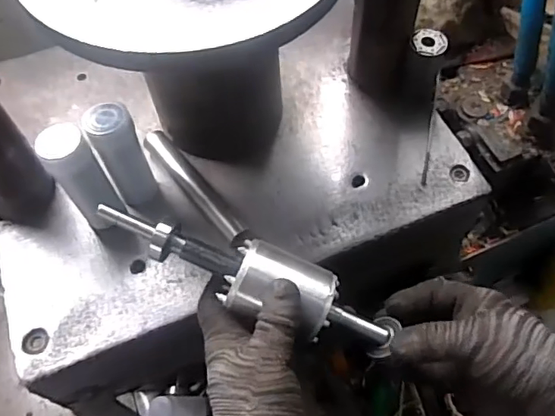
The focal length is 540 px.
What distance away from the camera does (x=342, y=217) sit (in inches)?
20.39

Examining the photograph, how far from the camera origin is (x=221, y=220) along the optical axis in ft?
1.625

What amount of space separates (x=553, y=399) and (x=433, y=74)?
333 millimetres

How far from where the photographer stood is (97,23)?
1.216ft

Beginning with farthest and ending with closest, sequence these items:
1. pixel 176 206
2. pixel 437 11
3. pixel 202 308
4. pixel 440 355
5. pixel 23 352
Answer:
pixel 437 11, pixel 176 206, pixel 23 352, pixel 202 308, pixel 440 355

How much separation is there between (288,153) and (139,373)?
265mm

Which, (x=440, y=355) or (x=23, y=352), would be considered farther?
(x=23, y=352)

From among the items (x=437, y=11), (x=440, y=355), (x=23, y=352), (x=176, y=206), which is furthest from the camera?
(x=437, y=11)

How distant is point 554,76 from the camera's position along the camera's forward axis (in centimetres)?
58.4

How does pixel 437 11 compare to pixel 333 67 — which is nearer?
pixel 333 67

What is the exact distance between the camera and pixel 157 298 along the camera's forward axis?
0.488 m

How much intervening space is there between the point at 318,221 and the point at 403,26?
21.1 cm

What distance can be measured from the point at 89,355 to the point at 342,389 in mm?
409

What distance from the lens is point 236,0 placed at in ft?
1.239

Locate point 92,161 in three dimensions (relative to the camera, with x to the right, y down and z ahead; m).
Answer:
(-0.155, -0.041, 0.461)

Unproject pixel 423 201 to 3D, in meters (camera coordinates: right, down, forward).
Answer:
(0.143, -0.007, 0.519)

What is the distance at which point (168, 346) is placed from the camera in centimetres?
56.4

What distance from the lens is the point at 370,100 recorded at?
0.587 meters

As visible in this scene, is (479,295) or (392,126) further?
(392,126)

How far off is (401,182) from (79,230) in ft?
1.040

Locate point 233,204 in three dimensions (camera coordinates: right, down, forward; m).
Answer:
(-0.041, -0.004, 0.522)

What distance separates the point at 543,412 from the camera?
1.134 ft

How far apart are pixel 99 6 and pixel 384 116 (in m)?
0.314
